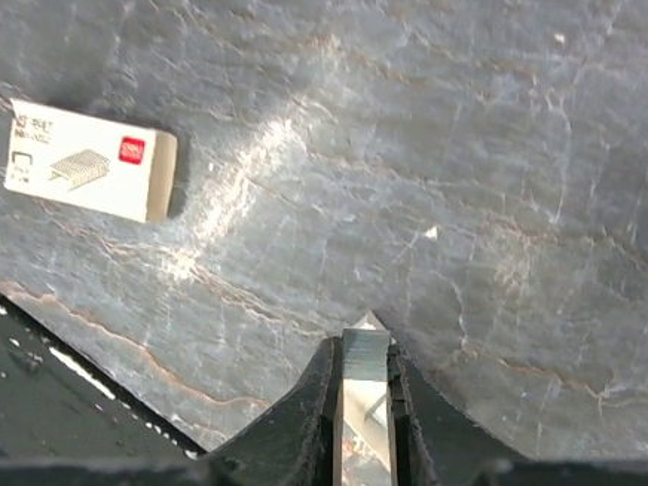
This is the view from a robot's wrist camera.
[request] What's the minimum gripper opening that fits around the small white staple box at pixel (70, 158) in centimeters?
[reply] Approx. 3.0 cm.
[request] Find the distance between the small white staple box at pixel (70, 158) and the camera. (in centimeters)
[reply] Approx. 19.4 cm.
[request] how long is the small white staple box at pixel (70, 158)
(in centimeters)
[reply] Approx. 5.5 cm.
